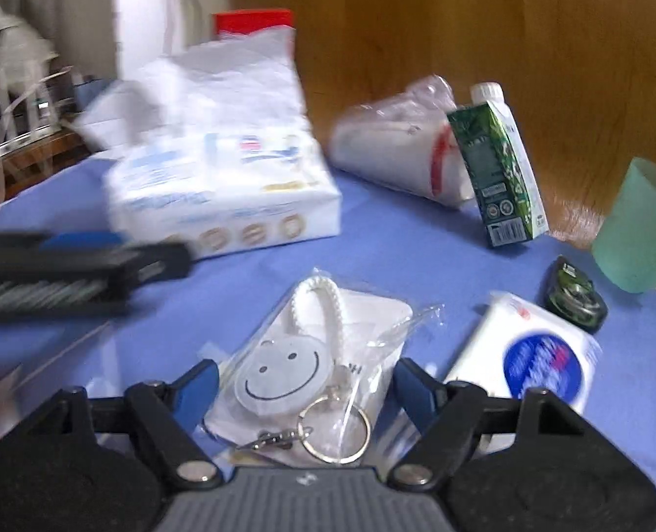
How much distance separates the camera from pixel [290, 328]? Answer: Estimated at 157 mm.
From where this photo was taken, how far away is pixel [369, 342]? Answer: The camera is 150 mm from pixel [369, 342].
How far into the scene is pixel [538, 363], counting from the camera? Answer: Around 154 mm.
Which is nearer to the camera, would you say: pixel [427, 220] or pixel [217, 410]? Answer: Pixel [217, 410], it seems.
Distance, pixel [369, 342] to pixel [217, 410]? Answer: The distance is about 67 mm.
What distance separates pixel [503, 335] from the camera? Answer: The depth is 170 mm.
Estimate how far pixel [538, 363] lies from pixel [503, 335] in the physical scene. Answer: About 24 mm, straight-line.
